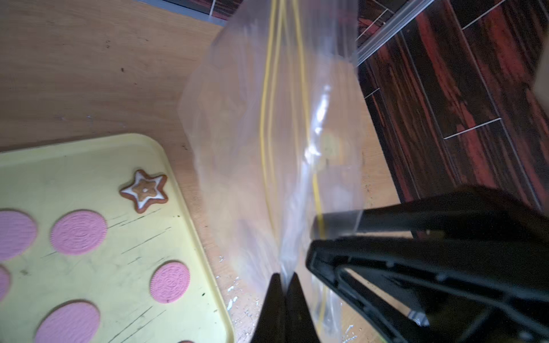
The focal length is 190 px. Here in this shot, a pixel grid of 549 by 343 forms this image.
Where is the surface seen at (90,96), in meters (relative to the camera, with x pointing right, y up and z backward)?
(-0.244, 0.092, -0.245)

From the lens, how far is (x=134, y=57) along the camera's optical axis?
0.287 metres

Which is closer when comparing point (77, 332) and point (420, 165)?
point (77, 332)

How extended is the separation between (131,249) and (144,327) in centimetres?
8.3

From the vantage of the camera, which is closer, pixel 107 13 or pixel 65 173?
pixel 65 173

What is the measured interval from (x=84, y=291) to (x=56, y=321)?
0.025m

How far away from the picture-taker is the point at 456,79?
0.499 meters

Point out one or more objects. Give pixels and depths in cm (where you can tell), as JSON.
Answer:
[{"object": "star-shaped iced biscuit", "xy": [144, 191], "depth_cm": 24.3}, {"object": "clear bag", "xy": [268, 134]}]

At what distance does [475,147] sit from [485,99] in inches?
4.31

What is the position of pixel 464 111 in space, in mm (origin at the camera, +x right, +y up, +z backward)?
(473, 151, -496)

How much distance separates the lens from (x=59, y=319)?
0.605ft

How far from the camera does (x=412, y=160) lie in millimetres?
605

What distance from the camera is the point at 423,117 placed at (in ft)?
1.857

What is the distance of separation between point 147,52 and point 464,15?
0.705 m

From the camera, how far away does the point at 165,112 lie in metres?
0.290

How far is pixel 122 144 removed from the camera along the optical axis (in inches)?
9.76

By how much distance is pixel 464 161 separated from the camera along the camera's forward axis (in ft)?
1.686
